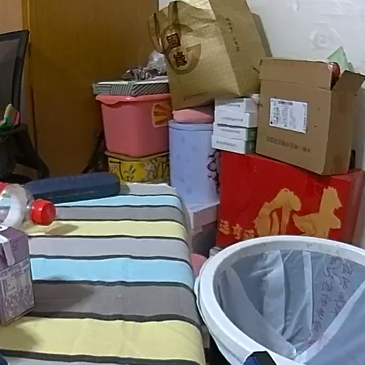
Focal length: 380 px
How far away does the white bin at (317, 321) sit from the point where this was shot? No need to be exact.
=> 433 millimeters
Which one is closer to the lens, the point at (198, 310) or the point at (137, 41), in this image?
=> the point at (198, 310)
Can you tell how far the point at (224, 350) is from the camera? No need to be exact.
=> 269 millimeters
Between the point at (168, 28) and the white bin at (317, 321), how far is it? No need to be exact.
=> 872 millimeters
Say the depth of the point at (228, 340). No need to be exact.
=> 260 millimeters
